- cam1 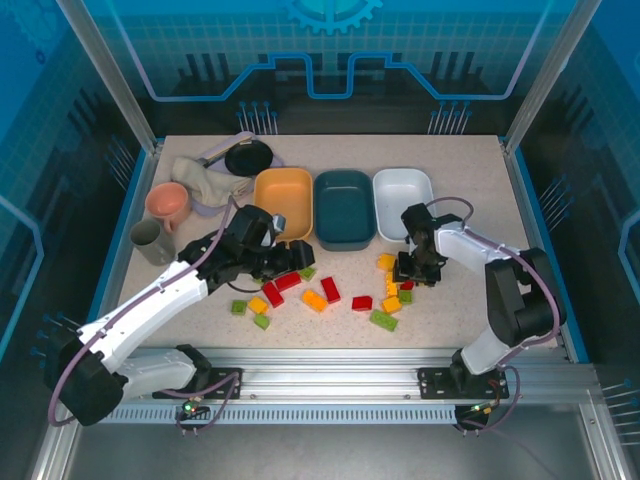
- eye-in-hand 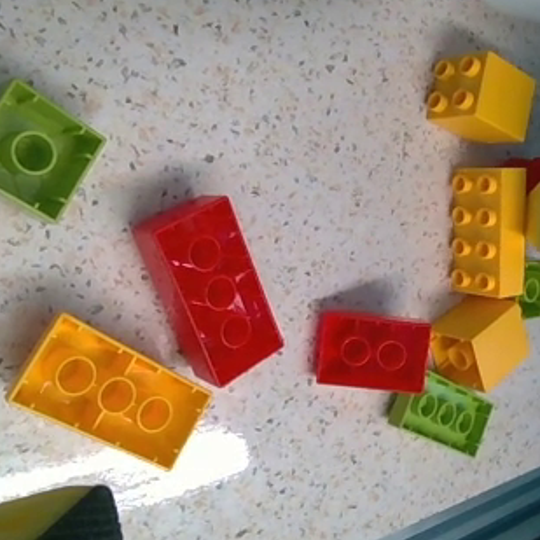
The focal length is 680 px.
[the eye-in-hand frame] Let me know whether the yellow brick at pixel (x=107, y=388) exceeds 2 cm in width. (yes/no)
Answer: Yes.
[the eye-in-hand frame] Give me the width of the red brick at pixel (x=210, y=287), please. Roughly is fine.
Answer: 4 cm.
